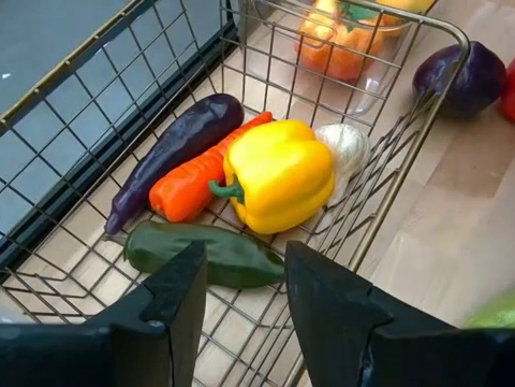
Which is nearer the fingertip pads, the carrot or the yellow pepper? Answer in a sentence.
The answer is the yellow pepper.
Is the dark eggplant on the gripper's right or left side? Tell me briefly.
Looks like left.
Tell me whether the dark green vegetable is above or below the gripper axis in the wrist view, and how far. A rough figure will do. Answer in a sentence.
Go 8 cm down.
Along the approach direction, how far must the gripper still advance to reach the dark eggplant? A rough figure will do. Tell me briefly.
Estimated 19 cm.
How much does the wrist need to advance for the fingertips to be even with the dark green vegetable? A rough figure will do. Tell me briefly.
The dark green vegetable: 13 cm.
